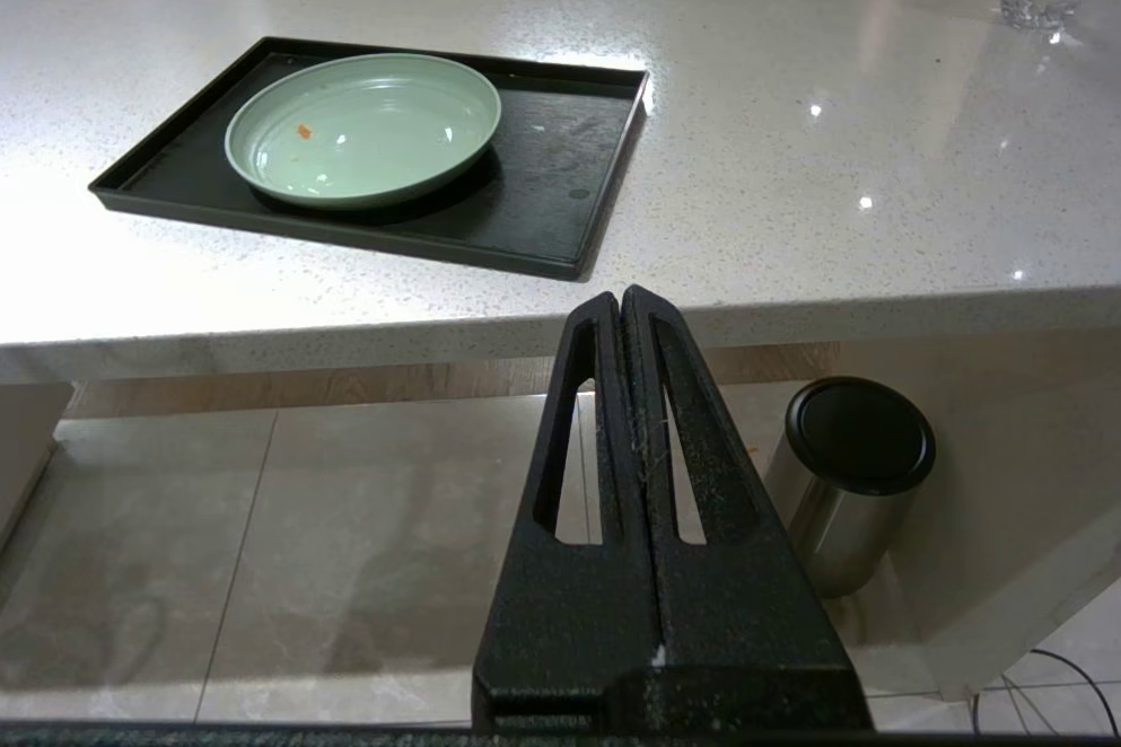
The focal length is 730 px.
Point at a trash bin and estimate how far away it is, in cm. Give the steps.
Position in the image: (855, 455)
Endpoints: (777, 449), (902, 518)
Size in pixels = sqrt((902 - 777)^2 + (518 - 449)^2) = 143 px
True size: about 19.5 cm
Depth = focal length * true size / size in pixels = 730 * 19.5 / 143 = 99.5 cm
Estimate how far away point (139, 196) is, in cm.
49.3
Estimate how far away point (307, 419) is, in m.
1.481
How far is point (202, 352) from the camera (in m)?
0.440
